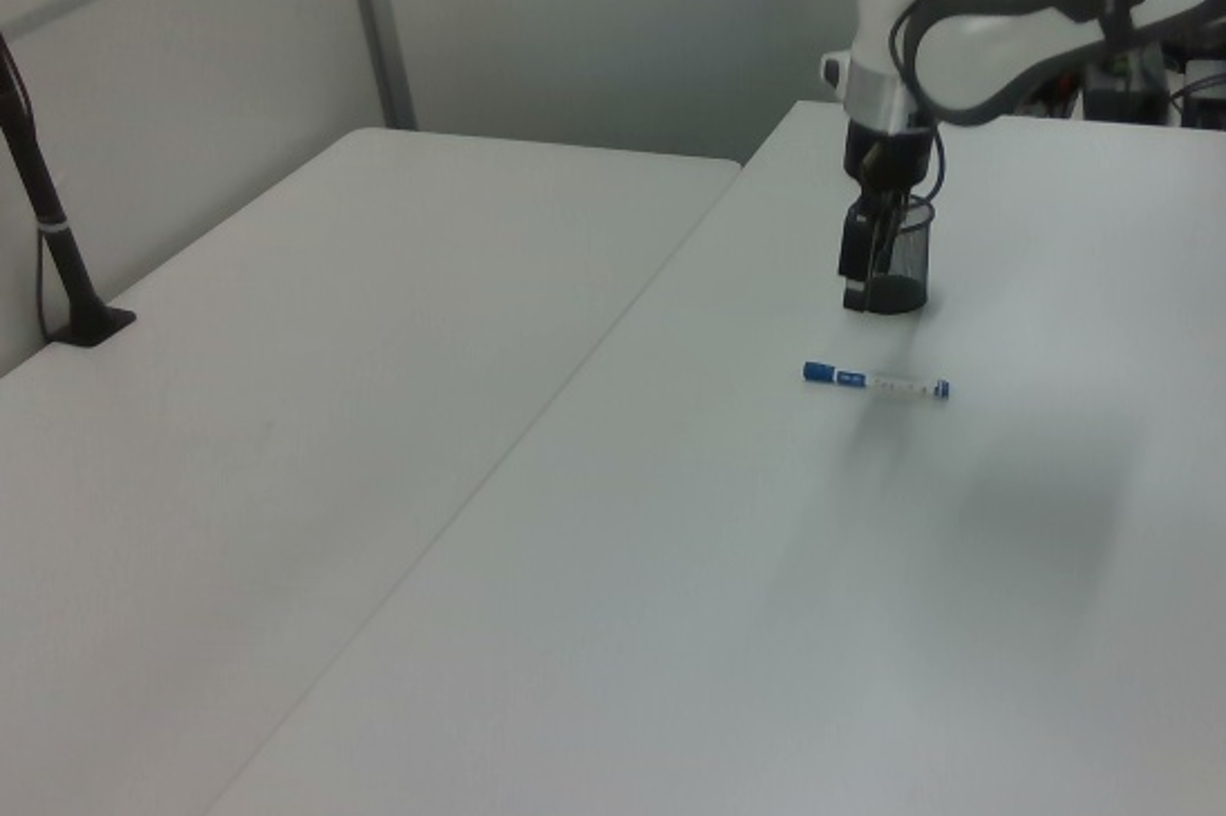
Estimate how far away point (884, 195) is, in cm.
118.9
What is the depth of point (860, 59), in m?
1.12
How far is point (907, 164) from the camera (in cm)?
116.6
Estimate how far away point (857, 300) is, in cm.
123.3
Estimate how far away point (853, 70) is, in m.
1.14
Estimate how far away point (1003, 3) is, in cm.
96.5
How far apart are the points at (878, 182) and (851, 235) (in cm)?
5.1
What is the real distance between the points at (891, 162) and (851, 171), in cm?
4.1
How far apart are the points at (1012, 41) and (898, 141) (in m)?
0.20
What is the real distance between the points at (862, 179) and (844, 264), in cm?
7.4
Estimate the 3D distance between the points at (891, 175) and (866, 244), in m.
0.06
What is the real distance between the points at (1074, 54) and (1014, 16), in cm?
5.0
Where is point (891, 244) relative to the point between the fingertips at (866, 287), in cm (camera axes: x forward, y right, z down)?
0.8, 2.4, -4.1
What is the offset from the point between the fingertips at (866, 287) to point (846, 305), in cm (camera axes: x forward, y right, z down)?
-3.8, -2.3, 2.1
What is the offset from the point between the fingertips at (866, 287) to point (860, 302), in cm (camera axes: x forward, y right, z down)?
-4.5, -1.1, 2.0
